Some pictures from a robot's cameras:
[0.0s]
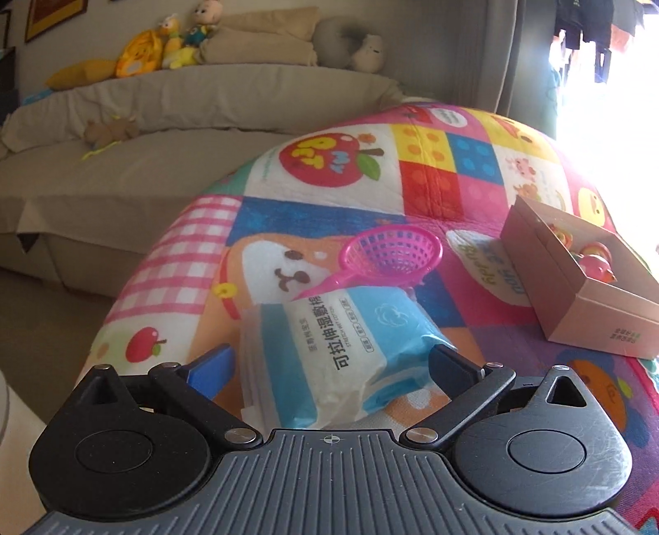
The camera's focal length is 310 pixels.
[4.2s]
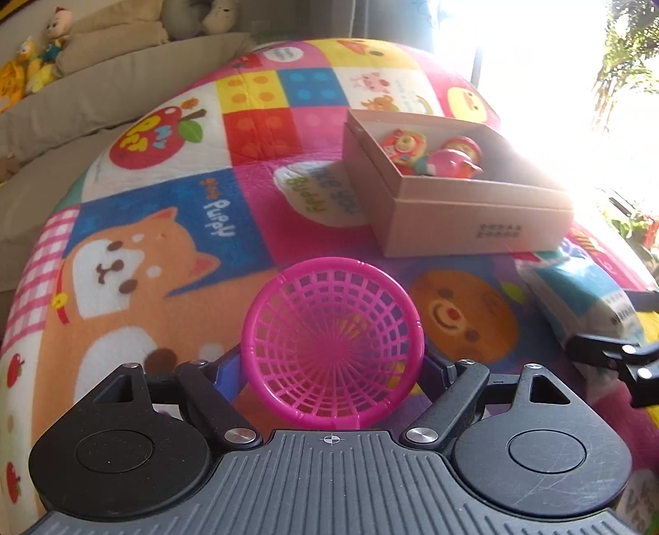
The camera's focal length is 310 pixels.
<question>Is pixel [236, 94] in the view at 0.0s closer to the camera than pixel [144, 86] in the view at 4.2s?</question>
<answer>No.</answer>
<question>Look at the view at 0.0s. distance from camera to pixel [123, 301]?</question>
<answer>210 millimeters.</answer>
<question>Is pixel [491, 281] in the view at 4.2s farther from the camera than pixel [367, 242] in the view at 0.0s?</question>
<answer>No.</answer>
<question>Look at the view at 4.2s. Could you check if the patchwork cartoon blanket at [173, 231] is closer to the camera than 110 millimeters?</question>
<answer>No.</answer>
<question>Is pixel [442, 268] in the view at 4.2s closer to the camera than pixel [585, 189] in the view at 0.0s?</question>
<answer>Yes.</answer>
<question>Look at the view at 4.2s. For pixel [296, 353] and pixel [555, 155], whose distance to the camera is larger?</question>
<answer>Pixel [555, 155].</answer>
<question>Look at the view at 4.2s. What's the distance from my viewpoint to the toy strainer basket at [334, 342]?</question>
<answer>122 millimeters.</answer>
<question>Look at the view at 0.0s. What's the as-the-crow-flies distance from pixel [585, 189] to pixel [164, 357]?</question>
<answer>772 millimeters.</answer>
